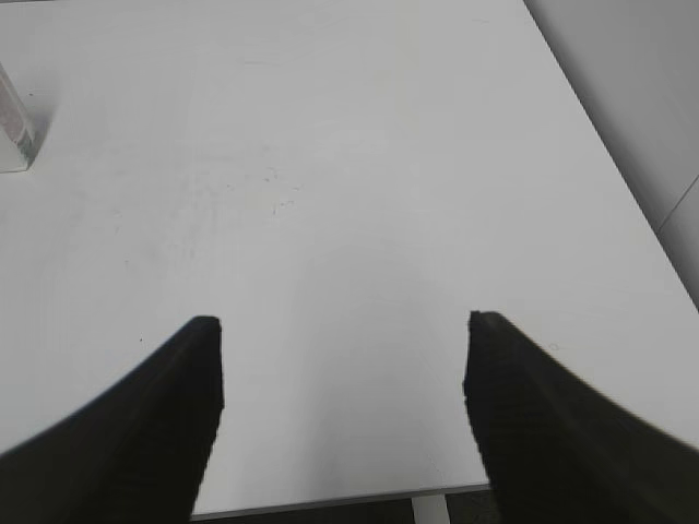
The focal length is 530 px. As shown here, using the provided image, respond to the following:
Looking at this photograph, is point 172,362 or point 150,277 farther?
point 150,277

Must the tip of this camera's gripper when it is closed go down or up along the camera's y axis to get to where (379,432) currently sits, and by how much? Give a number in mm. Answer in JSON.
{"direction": "down", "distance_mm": 96}

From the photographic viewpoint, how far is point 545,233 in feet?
1.453

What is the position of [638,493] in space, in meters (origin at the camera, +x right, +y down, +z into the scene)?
(0.031, 0.028, 0.059)

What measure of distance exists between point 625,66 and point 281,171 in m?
0.351

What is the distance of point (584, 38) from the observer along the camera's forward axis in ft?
1.941

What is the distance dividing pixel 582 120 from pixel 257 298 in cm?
36.1

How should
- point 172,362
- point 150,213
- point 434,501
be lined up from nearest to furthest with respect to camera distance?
point 172,362 → point 434,501 → point 150,213

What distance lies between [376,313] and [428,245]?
0.078 meters

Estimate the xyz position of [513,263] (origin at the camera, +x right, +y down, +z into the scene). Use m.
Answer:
(0.128, 0.017, 0.424)

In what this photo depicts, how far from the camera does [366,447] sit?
13.30 inches

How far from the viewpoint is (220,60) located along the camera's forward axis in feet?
1.914

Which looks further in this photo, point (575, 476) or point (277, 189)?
point (277, 189)

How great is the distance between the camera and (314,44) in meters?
0.603

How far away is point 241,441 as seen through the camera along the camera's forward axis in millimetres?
340

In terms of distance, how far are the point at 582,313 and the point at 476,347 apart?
0.321 metres

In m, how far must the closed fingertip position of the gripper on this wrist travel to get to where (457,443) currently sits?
0.250

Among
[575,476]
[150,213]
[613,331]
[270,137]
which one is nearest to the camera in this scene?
[575,476]

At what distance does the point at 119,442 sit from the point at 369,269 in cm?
35.0

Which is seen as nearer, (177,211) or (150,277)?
(150,277)

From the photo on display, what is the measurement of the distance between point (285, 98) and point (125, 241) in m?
0.217

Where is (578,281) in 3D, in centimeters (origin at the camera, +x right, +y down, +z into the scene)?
(17.4, 3.0, 41.4)

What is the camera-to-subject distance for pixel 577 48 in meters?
0.608

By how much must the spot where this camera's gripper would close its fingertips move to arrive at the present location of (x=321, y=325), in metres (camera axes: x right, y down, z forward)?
(-0.021, 0.036, 0.268)

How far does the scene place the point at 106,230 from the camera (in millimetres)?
441

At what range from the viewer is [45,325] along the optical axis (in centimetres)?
38.8

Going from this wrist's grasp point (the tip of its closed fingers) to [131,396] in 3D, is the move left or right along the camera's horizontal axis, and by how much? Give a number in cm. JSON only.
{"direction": "left", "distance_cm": 3.3}
